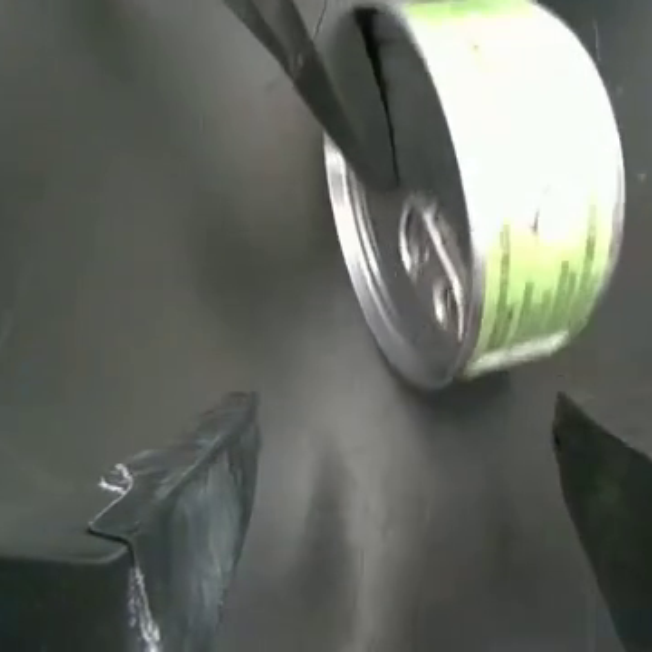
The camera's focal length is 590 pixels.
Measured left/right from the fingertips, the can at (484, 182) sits 0.010 m to the right.
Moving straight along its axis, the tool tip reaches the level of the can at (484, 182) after 0.006 m.
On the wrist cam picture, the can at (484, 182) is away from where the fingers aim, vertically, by 0.043 m up.
